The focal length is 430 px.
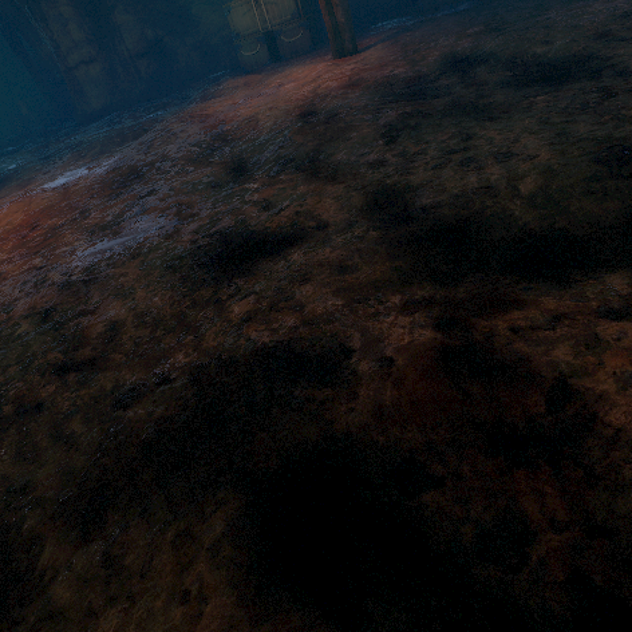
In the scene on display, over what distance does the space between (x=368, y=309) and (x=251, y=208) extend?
224cm

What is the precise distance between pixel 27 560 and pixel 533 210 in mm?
3213

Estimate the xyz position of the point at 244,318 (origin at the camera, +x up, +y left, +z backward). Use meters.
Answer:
(-0.01, 0.46, -2.71)

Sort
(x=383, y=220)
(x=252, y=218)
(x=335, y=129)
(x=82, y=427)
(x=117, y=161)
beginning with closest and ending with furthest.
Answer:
(x=82, y=427), (x=383, y=220), (x=252, y=218), (x=335, y=129), (x=117, y=161)

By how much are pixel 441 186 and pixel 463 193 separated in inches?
9.6

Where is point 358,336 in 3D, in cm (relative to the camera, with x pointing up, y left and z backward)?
(-10, -21, -222)

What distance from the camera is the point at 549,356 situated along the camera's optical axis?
1.69 meters

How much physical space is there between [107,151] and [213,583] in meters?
9.49

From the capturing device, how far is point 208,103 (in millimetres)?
9361

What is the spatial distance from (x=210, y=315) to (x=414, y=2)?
14258 mm

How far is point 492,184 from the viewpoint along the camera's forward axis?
10.1 feet

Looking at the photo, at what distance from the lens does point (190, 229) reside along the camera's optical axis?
13.6 ft

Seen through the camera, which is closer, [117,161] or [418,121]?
[418,121]

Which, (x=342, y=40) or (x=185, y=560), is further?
(x=342, y=40)

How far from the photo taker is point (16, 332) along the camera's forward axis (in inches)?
129

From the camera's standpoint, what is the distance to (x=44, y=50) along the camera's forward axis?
1541 centimetres

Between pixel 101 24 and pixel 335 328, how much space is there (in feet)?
55.2

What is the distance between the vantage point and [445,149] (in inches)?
153

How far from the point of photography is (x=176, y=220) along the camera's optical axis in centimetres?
449

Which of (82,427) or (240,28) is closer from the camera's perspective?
(82,427)

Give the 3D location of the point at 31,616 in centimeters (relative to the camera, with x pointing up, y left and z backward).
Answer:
(-111, 106, -154)

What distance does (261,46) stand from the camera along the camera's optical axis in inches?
473

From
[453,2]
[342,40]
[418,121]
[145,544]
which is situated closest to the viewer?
[145,544]
